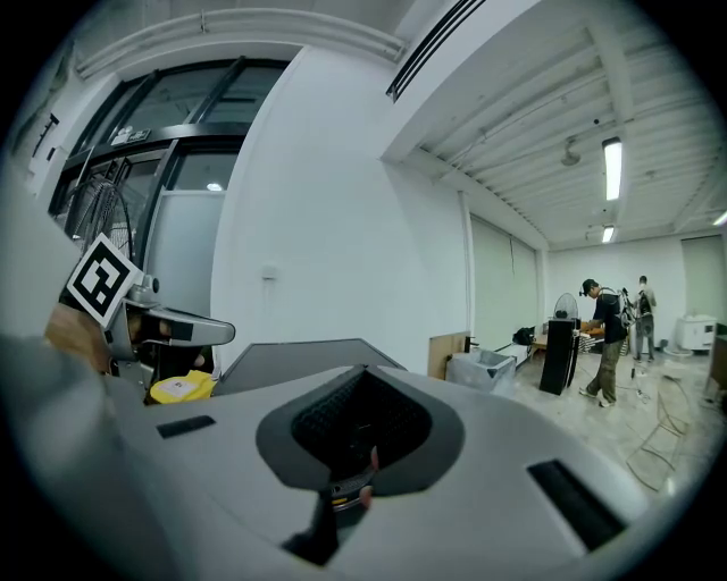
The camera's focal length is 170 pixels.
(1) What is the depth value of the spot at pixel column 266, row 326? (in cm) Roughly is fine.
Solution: 101 cm.
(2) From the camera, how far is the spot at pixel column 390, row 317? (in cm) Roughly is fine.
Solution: 139 cm.
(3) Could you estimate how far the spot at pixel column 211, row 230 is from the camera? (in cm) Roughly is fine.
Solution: 111 cm.
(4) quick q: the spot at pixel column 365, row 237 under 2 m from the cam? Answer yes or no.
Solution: Yes.
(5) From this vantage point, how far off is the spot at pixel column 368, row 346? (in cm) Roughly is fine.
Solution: 85 cm.
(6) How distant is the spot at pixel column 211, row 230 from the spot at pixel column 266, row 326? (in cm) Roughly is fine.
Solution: 97 cm.
